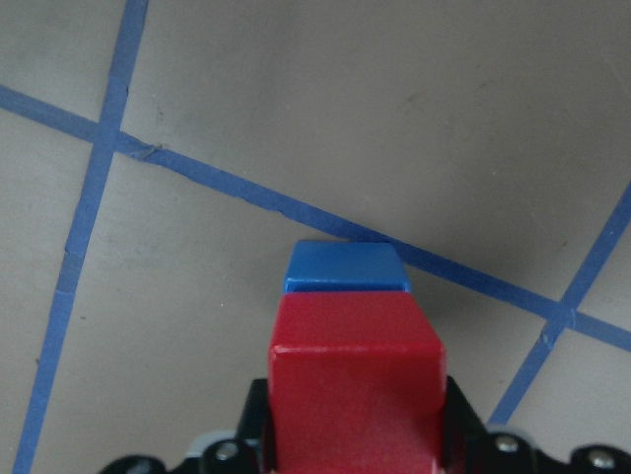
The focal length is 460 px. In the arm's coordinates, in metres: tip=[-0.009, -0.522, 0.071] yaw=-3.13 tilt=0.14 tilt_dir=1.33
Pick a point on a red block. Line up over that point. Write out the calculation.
Red block: pixel (355, 380)
Going straight down, the gripper lands at: (352, 405)
Error right in the image: about -0.001 m
Error up in the image: about 0.025 m
Image right, in the arm's axes = (cos(yaw), sin(yaw)) = (cos(-3.13), sin(-3.13)) = (-1.000, -0.012)
Image up, in the arm's axes = (-sin(yaw), cos(yaw)) = (0.012, -1.000)
Move = error right * image right + error up * image up = -0.001 * (-1.000, -0.012) + 0.025 * (0.012, -1.000) = (0.001, -0.025) m
Goal = tip + move = (-0.009, -0.522) + (0.001, -0.025) = (-0.008, -0.547) m
Length of the move = sqrt(0.001^2 + (-0.025)^2) = 0.025 m
Lined up before moving (within 0.02 m)? 0.025 >= 0.02, so no
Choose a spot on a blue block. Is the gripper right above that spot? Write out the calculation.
Blue block: pixel (344, 270)
Going straight down, the gripper lands at: (352, 405)
Error right in the image: about -0.002 m
Error up in the image: about 0.039 m
Image right, in the arm's axes = (cos(yaw), sin(yaw)) = (cos(-3.13), sin(-3.13)) = (-1.000, -0.012)
Image up, in the arm's axes = (-sin(yaw), cos(yaw)) = (0.012, -1.000)
Move = error right * image right + error up * image up = -0.002 * (-1.000, -0.012) + 0.039 * (0.012, -1.000) = (0.002, -0.039) m
Goal = tip + move = (-0.009, -0.522) + (0.002, -0.039) = (-0.007, -0.561) m
Length of the move = sqrt(0.002^2 + (-0.039)^2) = 0.039 m
Lined up (within 0.02 m)? 0.039 >= 0.02, so no
